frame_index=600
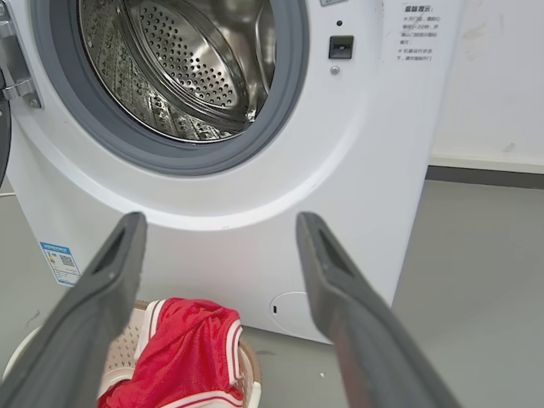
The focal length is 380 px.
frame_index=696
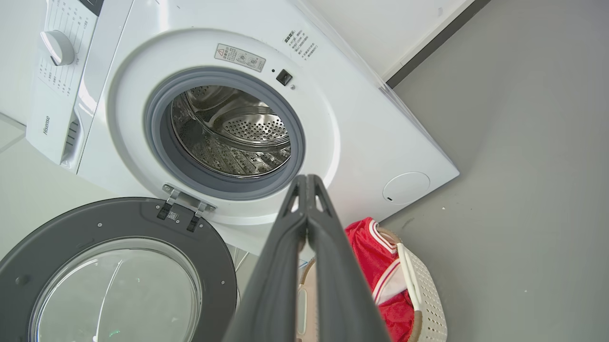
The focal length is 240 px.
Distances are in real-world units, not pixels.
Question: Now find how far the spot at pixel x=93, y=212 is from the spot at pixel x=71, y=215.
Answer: 35 millimetres.

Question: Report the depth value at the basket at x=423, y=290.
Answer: 407 millimetres.

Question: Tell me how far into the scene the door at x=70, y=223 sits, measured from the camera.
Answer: 457 millimetres.

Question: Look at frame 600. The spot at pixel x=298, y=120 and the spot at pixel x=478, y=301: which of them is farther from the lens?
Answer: The spot at pixel x=478, y=301.

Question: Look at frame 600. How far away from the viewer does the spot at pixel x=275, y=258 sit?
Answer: 547 millimetres.

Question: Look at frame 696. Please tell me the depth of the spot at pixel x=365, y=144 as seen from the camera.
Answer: 494 millimetres.

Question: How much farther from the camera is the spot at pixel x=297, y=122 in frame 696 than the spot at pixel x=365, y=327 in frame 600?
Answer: 404 millimetres.

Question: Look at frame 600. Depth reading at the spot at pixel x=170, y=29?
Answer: 786 millimetres.

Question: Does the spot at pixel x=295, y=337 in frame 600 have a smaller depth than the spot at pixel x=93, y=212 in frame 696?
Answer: No.

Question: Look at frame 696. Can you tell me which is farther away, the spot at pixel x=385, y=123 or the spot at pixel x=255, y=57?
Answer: The spot at pixel x=385, y=123.

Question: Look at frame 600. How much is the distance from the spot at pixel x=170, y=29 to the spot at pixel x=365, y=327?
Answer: 841 millimetres.

